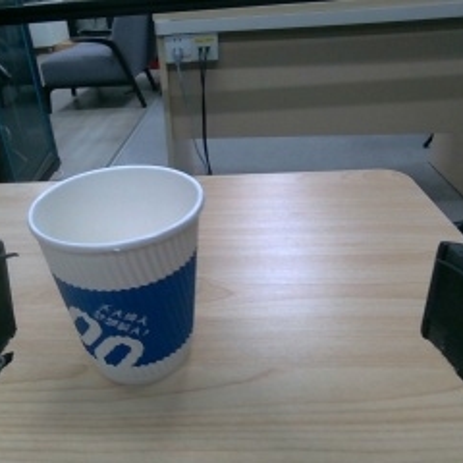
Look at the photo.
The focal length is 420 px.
- the cup at (118,269) length: 10.9 centimeters.
- width across the cup at (118,269): 6.3 centimeters.
